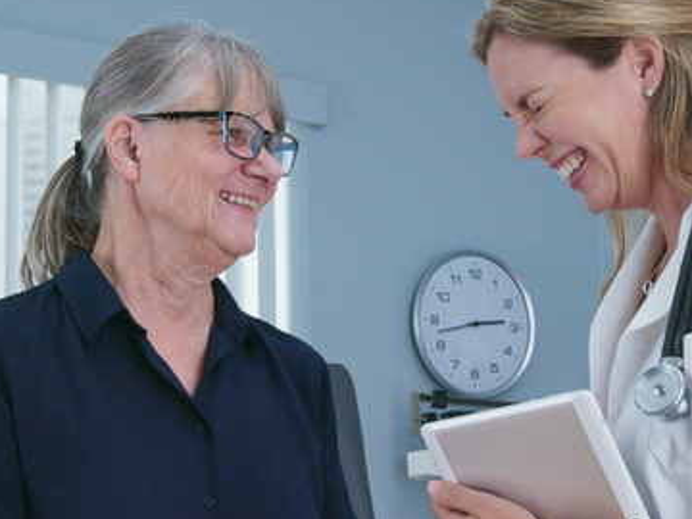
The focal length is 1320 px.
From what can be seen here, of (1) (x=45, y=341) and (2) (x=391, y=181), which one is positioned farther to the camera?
(2) (x=391, y=181)

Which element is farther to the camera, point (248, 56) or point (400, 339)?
point (400, 339)

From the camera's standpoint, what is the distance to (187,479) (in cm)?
157

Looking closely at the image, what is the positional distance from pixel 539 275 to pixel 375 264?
0.60 meters

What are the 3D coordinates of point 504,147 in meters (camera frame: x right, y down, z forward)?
(0.50, -0.35, 4.10)

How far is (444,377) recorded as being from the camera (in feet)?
12.2

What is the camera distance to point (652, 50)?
147 cm

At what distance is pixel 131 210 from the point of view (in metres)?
1.73

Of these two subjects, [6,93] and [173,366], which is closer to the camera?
[173,366]

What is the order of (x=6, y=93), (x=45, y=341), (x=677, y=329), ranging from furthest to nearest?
1. (x=6, y=93)
2. (x=45, y=341)
3. (x=677, y=329)

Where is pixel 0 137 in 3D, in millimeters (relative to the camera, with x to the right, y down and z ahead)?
(-847, -300, 3328)

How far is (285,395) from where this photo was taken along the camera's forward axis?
5.82ft

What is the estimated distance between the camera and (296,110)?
12.0ft

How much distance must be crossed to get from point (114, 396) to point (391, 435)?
213 cm

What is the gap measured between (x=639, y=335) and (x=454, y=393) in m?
2.36

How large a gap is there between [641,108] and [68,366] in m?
0.74

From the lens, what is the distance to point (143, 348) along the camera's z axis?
1.62 m

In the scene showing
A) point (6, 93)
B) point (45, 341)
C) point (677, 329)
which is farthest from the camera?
point (6, 93)

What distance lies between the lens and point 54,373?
1.56m

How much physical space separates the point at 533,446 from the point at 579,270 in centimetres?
288

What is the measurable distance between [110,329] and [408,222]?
7.44 ft

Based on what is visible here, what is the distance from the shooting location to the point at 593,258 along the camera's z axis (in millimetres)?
4192

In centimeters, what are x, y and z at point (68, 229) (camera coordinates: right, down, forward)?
(-37, -4, 181)
